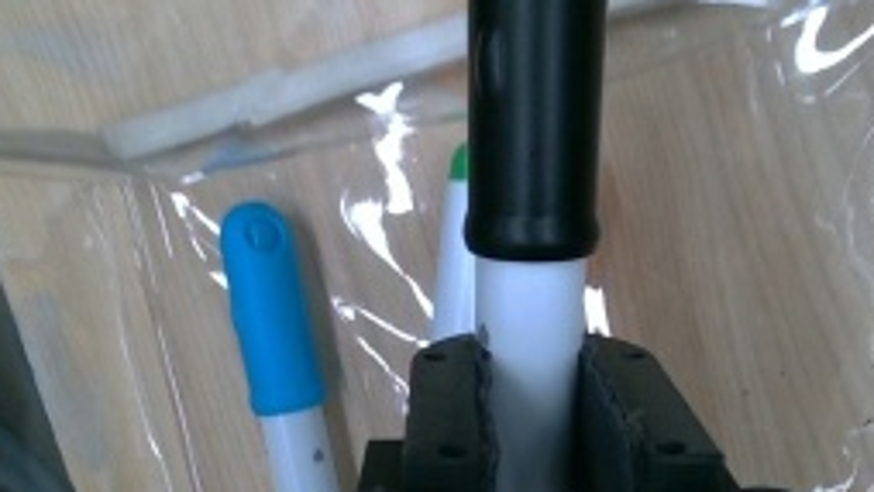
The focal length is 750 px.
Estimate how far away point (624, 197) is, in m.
0.16
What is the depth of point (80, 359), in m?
0.19
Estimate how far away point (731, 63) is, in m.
0.16
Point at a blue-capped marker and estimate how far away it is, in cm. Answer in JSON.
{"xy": [259, 256], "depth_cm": 16.3}
